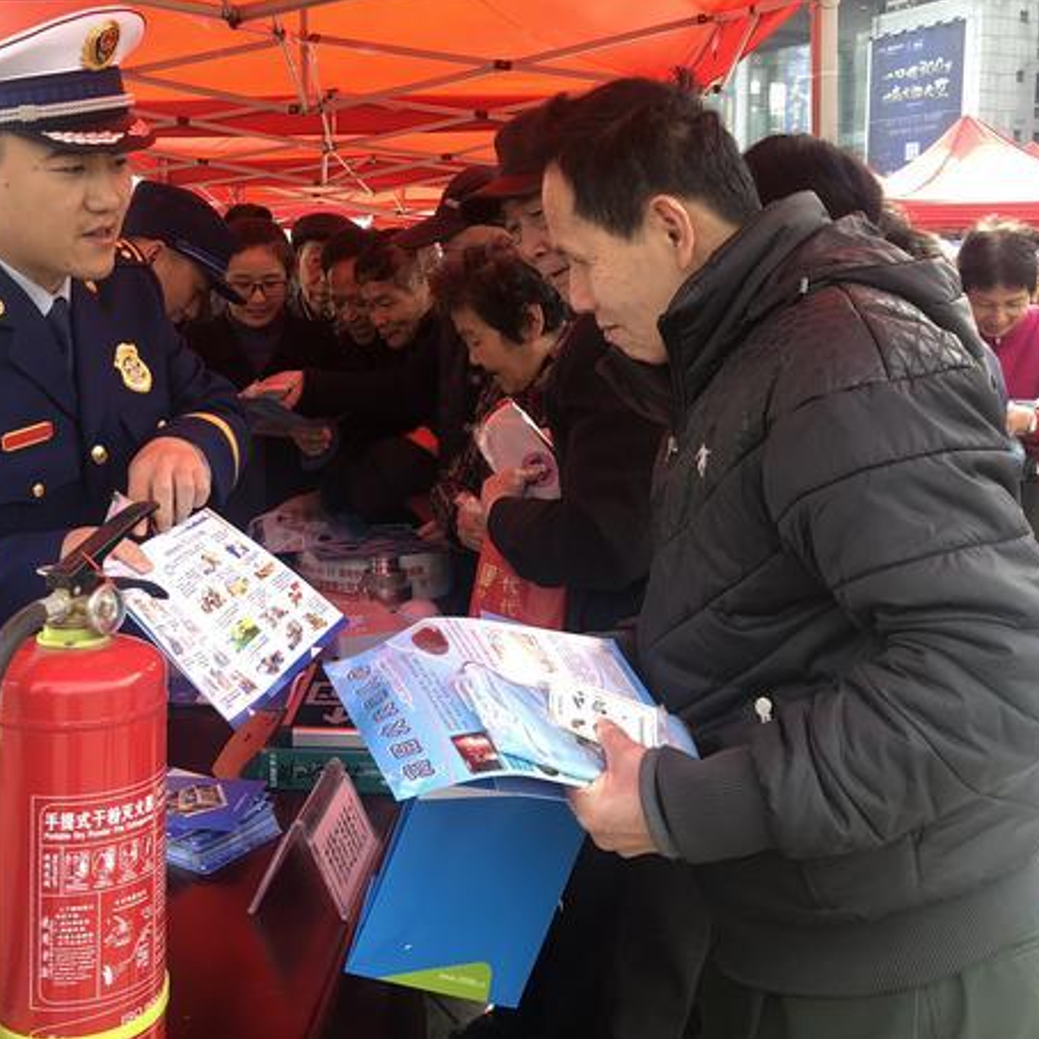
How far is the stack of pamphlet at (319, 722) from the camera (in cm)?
174.3
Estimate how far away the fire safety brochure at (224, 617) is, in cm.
121.1
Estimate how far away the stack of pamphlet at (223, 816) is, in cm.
156.2
